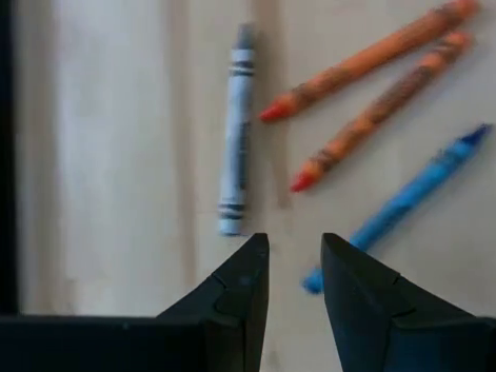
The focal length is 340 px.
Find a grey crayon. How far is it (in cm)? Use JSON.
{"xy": [235, 132], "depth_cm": 14.5}
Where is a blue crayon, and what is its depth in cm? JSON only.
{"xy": [408, 199], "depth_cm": 13.0}
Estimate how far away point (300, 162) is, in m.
0.145
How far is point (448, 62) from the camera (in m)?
0.129
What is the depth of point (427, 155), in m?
0.134
